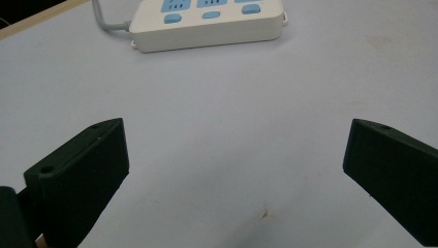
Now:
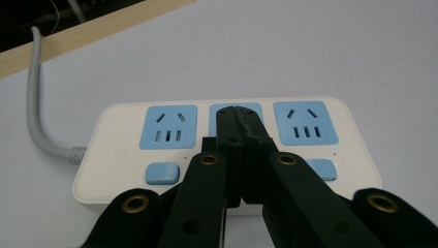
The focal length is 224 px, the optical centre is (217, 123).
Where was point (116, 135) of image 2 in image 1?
[148, 9]
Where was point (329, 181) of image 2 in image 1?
[255, 13]
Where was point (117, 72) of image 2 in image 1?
out of view
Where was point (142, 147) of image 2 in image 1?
[162, 11]
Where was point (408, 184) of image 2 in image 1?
[312, 27]
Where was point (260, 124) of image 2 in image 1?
out of view
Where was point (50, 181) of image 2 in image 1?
[114, 44]
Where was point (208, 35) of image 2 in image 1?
out of view
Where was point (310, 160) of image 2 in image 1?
[247, 5]
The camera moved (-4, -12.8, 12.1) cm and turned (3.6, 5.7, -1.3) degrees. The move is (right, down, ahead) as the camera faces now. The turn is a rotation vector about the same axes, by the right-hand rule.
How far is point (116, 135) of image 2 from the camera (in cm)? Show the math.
Match in image 1: (148, 9)
Lens distortion: small
With the camera's turn undone = (148, 9) rotated by (-3.6, -5.7, 1.3) degrees = (128, 21)
Shift in y = 21 − 135 = -114 px
Pixels from centre = 21 − 123 = -102 px
Depth = (focal length × move down − pixels from centre × move ahead) ÷ shift = (224 × (-12.8) − (-102) × 12.1) ÷ (-114) = (-2867.2 − (-1234.2)) ÷ (-114) = -1633 ÷ (-114) = 14.3 cm
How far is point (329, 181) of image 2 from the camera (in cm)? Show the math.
Match in image 1: (255, 13)
Lens distortion: small
With the camera's turn undone = (255, 13) rotated by (-3.6, -5.7, 1.3) degrees = (234, 32)
Shift in y = 32 − 181 = -149 px
Pixels from centre = 32 − 123 = -91 px
Depth = (focal length × move down − pixels from centre × move ahead) ÷ shift = (224 × (-12.8) − (-91) × 12.1) ÷ (-149) = (-2867.2 − (-1101.1)) ÷ (-149) = -1766.1 ÷ (-149) = 11.9 cm
